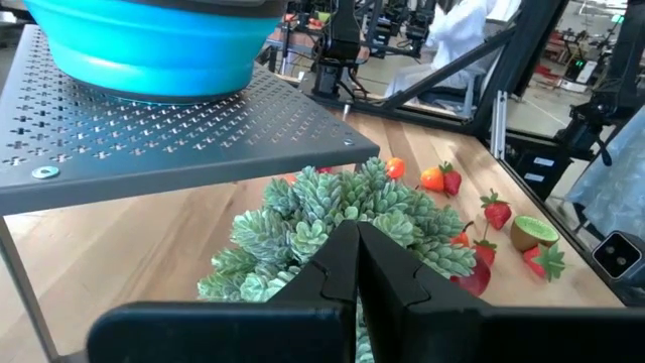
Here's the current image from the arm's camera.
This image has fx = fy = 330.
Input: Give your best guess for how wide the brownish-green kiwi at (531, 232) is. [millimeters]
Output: 54 mm
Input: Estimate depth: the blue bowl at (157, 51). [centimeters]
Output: 20.3 cm
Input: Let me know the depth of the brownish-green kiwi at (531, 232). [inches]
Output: 16.1 in
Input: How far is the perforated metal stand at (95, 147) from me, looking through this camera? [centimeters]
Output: 17.8 cm
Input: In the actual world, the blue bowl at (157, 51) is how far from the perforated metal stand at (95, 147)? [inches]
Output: 2.8 in
